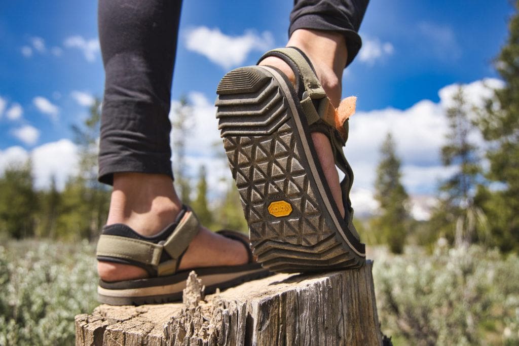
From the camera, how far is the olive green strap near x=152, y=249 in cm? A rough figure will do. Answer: 61
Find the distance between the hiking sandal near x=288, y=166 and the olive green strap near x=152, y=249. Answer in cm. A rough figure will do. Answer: 19
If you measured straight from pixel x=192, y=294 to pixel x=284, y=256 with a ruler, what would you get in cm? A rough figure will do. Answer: 11
